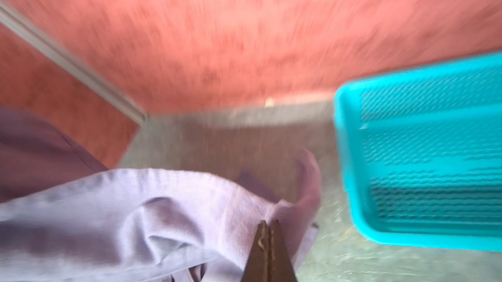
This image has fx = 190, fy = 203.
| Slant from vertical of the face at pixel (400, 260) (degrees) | 90 |
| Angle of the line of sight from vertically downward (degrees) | 40 |
